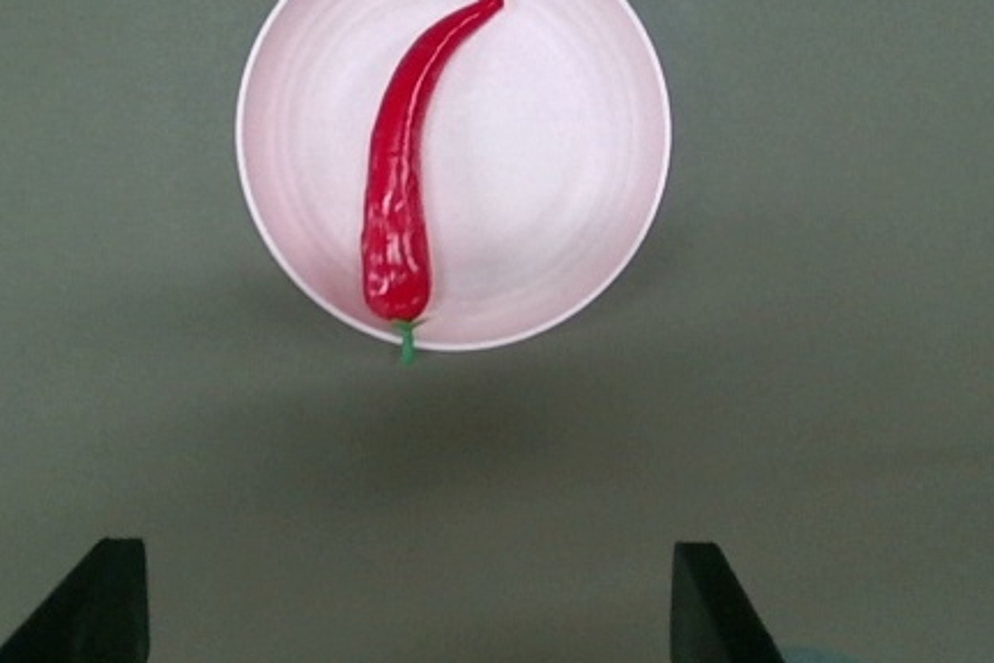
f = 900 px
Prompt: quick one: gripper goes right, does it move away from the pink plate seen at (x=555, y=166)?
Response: no

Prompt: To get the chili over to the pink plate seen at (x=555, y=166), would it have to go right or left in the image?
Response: right

